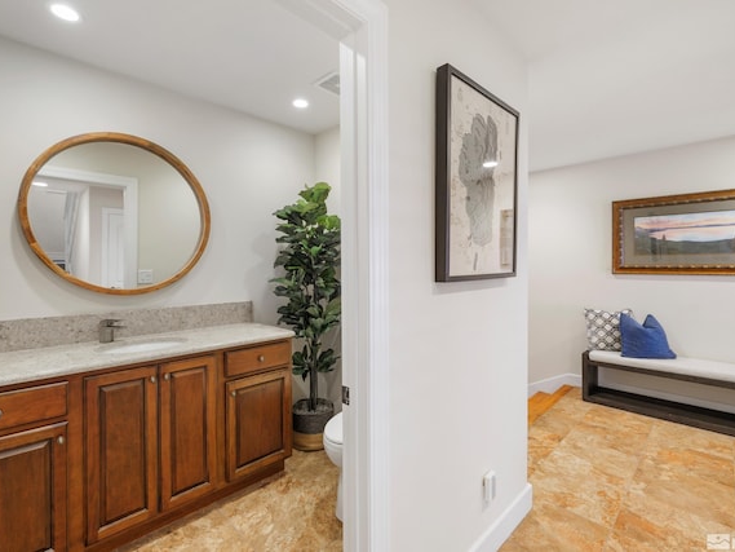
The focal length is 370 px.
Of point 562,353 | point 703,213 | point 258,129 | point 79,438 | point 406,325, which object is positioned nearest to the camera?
point 406,325

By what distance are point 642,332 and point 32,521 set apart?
4.30 metres

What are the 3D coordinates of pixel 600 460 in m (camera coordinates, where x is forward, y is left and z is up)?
(2.52, -1.57, -1.25)

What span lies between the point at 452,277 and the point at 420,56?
30.9 inches

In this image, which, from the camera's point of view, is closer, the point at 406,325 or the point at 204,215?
the point at 406,325

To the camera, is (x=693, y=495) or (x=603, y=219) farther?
(x=603, y=219)

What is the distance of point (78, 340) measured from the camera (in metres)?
1.98

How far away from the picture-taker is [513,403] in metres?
1.88

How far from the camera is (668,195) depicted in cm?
348

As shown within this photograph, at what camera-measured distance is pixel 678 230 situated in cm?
343

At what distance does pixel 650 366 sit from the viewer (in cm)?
323

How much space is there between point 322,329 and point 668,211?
3.38 meters

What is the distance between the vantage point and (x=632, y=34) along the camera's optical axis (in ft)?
5.80

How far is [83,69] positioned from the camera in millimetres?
1993

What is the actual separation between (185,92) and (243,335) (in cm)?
162

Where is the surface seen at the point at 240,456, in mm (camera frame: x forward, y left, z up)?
(2113, 738, -1053)

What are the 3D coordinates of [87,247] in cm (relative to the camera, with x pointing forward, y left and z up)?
(207, 161, 16)

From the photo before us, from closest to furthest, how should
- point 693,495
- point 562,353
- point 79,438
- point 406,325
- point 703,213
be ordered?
point 406,325 < point 79,438 < point 693,495 < point 703,213 < point 562,353

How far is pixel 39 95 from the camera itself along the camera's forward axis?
186 centimetres

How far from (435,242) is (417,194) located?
0.19 metres

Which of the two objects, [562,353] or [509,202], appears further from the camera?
[562,353]

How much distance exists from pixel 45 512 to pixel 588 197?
4776mm

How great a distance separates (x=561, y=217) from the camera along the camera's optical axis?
415 centimetres
